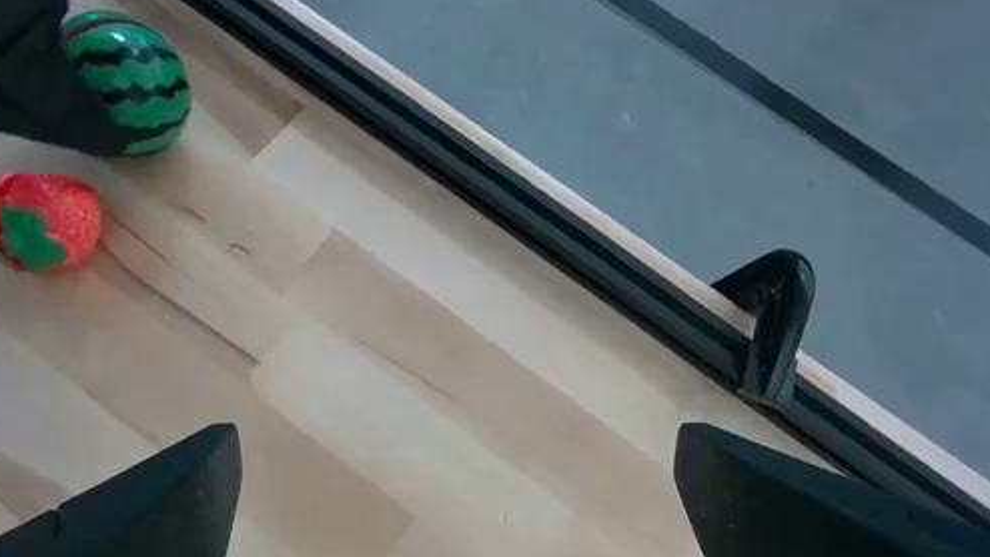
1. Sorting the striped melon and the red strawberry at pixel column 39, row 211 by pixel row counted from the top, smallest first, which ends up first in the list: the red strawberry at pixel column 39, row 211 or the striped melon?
the striped melon
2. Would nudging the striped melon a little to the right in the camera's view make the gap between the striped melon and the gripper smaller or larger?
smaller
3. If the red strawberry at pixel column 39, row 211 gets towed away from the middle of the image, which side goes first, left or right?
left
